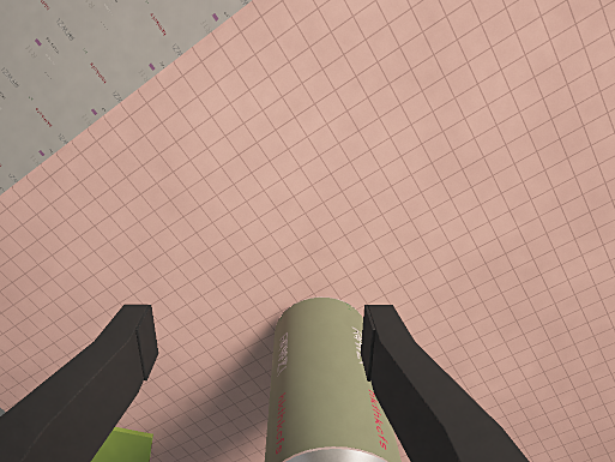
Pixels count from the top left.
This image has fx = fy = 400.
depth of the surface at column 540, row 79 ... 22.7 centimeters
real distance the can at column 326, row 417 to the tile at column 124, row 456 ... 24.8 centimeters
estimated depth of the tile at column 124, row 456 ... 33.9 centimeters
